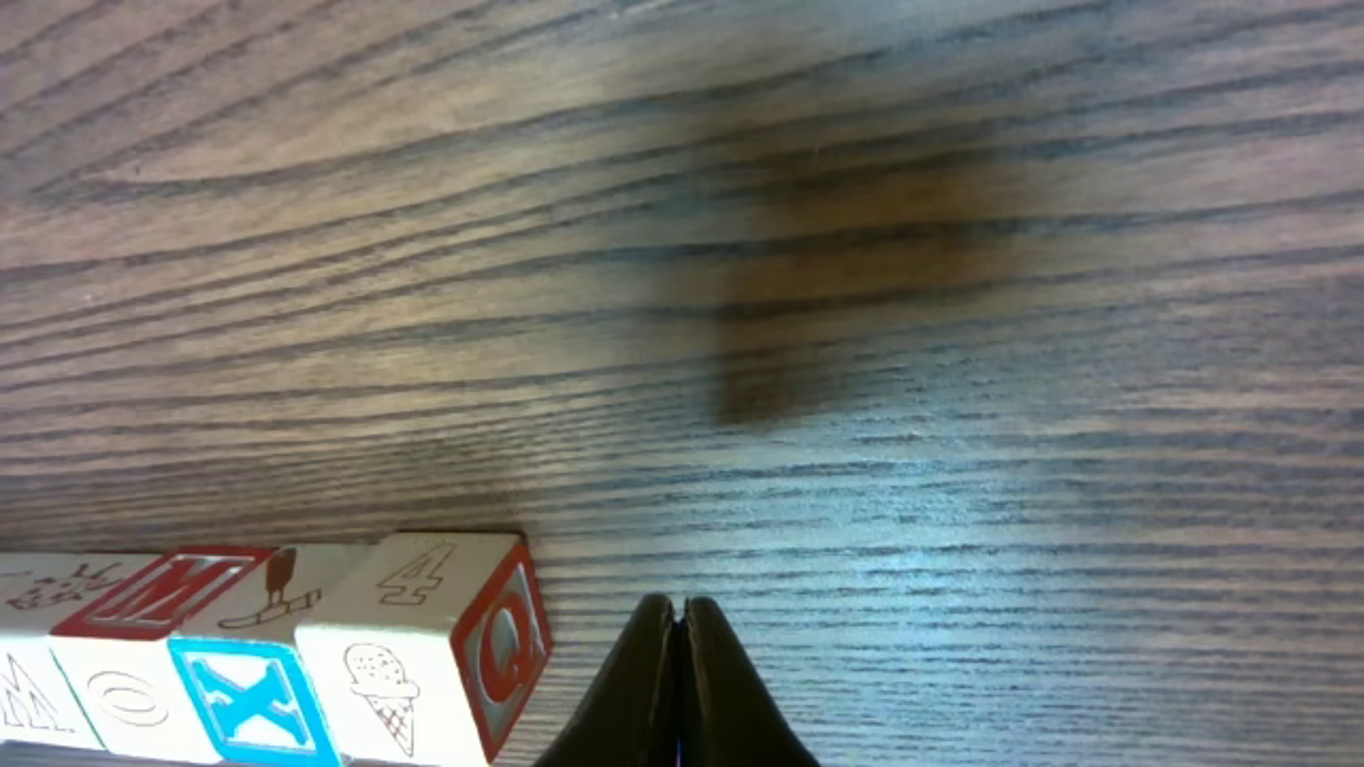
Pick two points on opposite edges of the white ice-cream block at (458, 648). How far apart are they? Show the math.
Physical span ≈ 4.6 cm
Edge pixels: (299, 648), (550, 648)
Span in the image = 550 − 299 = 251 px
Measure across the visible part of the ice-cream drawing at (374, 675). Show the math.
Physical span ≈ 1.7 cm
Edge pixels: (350, 646), (414, 721)
Span in the image = √((414 − 350)² + (721 − 646)²) = 99 px
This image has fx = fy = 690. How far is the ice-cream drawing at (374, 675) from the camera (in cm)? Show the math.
Distance = focal length × physical span ÷ span in the image = 690 × 1.7 ÷ 99 = 11.8 cm
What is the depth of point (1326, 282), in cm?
9.1
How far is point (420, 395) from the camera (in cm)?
12.9
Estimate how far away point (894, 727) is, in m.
0.133
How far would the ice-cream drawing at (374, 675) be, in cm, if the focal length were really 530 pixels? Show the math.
Distance = focal length × physical span ÷ span in the image = 530 × 1.7 ÷ 99 = 9.1 cm
